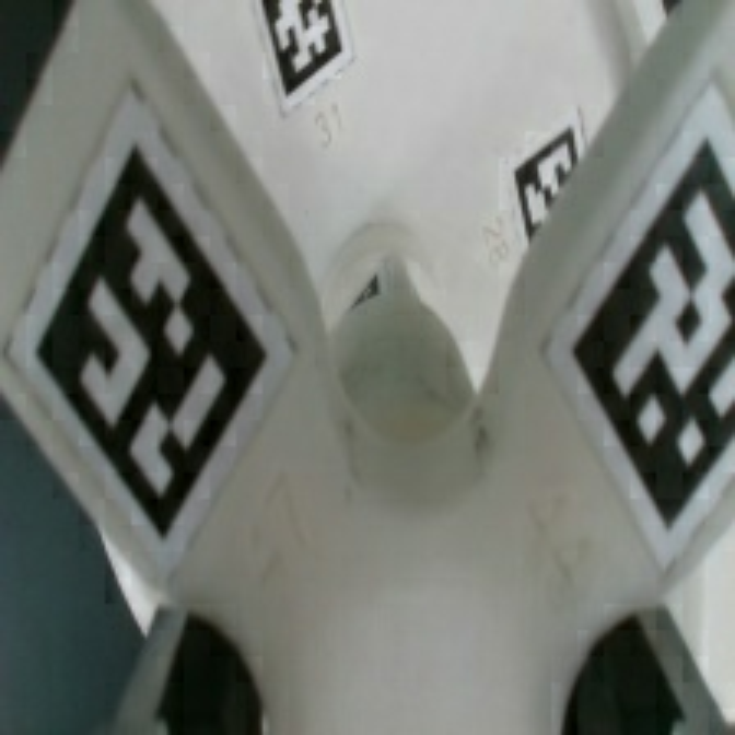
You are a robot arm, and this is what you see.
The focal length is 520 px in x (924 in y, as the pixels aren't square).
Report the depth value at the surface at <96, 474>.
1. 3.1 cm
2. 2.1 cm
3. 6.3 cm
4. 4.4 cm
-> 3
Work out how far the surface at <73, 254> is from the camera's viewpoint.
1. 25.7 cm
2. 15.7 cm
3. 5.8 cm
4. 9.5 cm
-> 3
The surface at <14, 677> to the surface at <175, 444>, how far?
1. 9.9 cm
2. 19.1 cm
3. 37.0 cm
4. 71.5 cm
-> 2
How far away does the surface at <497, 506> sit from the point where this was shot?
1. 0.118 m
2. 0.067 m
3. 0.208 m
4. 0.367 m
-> 2
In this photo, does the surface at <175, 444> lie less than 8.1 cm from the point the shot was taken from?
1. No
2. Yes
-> 2
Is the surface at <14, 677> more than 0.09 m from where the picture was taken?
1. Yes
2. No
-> 1
